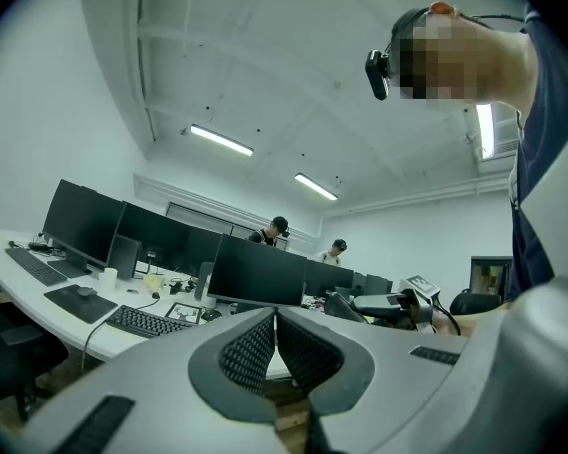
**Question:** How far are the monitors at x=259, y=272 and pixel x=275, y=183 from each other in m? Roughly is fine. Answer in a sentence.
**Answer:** Measured point to point, the monitors at x=259, y=272 and pixel x=275, y=183 are 3.8 m apart.

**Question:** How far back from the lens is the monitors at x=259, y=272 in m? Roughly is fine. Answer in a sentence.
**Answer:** Relative to the camera, the monitors at x=259, y=272 sits at a depth of 0.8 m.

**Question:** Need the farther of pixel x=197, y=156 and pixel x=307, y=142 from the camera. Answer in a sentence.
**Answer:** Ranking pixel x=197, y=156 and pixel x=307, y=142 by depth, the farther comes out as pixel x=197, y=156.

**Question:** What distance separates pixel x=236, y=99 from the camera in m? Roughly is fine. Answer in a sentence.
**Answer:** Pixel x=236, y=99 sits 2.1 m from the camera.

